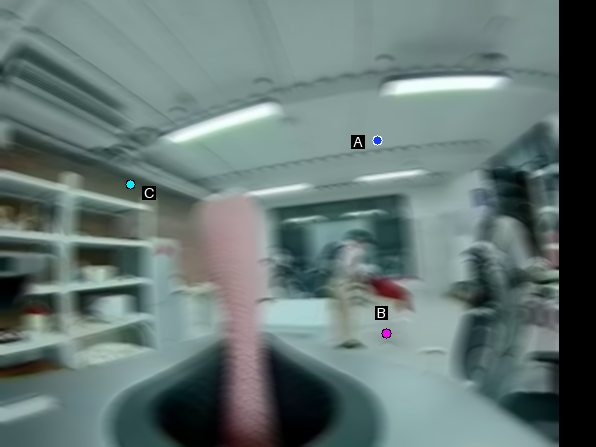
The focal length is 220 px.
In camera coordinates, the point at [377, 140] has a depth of three hundred thirty-three centimetres.
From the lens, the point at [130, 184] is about two hundred eighty-three centimetres away.
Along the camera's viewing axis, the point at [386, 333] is two hundred eighty-nine centimetres out.
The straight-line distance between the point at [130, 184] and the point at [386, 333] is four hundred thirty-one centimetres.
